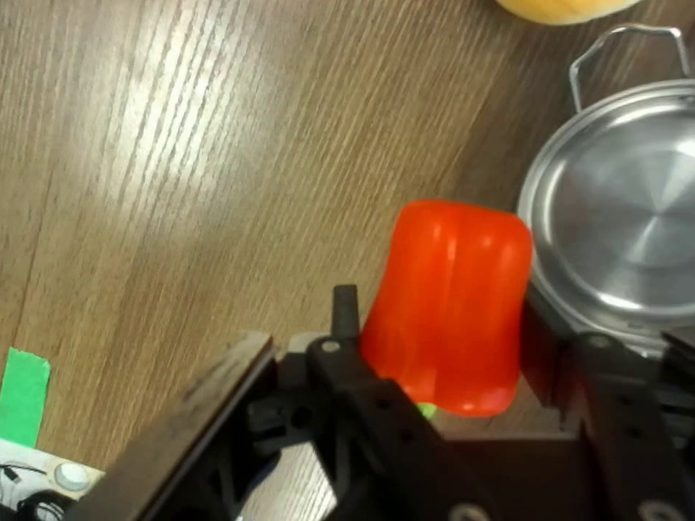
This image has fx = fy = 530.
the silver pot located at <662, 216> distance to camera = 23.5cm
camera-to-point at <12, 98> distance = 22.9cm
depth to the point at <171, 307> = 26.0cm
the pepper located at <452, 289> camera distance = 14.8cm
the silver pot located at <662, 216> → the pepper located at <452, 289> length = 14.3cm
